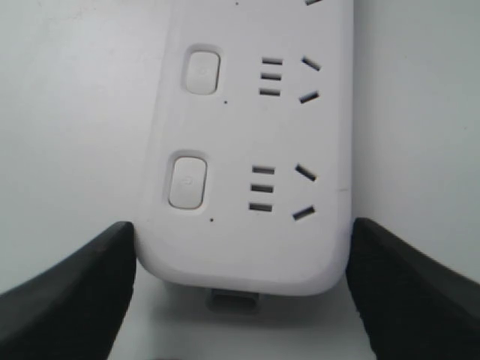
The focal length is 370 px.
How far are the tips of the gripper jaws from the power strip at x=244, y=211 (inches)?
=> roughly 0.9 in
